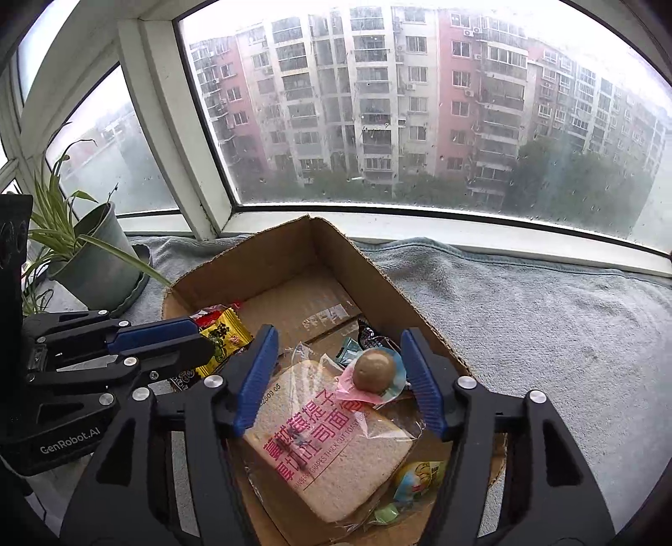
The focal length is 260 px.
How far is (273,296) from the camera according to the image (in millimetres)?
258

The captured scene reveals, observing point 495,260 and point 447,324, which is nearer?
point 447,324

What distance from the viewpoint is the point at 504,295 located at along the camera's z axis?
0.743 feet

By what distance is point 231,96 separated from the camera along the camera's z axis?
22.4 cm

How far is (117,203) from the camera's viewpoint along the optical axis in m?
0.396

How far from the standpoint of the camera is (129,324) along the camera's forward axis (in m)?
0.114

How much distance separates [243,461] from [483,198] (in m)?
0.347

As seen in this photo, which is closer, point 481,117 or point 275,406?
point 275,406

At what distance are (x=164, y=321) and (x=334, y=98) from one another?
0.776 feet

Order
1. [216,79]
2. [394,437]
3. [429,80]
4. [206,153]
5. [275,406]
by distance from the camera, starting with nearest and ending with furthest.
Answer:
[394,437] → [275,406] → [429,80] → [216,79] → [206,153]

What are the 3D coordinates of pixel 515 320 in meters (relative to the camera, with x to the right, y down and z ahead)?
(0.174, 0.053, 0.206)

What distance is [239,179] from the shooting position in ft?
1.013

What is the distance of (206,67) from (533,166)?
0.373 m

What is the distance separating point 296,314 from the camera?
239 millimetres

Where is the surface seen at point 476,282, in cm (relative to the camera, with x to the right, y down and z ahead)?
(14.4, 1.7, 24.2)

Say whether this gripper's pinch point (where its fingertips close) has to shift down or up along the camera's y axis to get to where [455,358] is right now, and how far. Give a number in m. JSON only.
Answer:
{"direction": "down", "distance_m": 0.018}

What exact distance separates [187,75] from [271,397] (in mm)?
328

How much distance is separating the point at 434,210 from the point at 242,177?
242mm

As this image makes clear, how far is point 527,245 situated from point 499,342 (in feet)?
0.433

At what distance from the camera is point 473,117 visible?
19.4 centimetres

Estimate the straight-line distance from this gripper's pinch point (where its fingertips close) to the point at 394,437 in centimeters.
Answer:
7.1

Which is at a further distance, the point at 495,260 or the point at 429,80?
the point at 495,260

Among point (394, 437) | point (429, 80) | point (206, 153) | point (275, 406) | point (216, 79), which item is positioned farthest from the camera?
point (206, 153)

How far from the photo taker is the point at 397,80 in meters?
0.188

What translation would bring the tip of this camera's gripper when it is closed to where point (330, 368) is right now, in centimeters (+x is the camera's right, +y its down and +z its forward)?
(-0.6, 3.2, 3.7)

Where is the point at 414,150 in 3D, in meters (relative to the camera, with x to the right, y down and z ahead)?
(0.079, -0.119, 0.238)

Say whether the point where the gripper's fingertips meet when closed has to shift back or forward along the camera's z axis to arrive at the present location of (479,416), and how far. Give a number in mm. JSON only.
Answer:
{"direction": "back", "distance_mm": 72}
